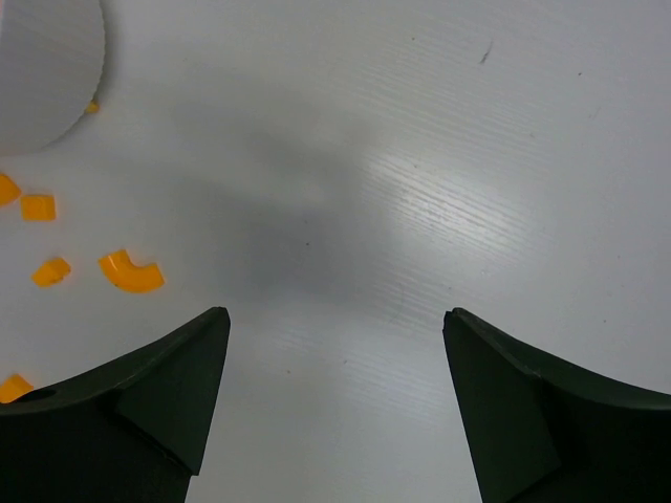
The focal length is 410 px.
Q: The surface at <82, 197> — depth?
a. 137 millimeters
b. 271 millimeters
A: b
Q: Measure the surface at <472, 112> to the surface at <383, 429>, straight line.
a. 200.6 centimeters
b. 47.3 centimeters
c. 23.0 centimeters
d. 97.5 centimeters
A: c
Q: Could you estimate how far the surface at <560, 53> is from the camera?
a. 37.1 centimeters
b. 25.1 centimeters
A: b
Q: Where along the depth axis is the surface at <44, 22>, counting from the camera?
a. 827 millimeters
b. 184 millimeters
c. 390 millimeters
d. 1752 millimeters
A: b
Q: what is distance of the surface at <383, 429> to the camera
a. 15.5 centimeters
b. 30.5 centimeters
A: b
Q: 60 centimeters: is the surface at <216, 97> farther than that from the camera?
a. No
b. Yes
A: a
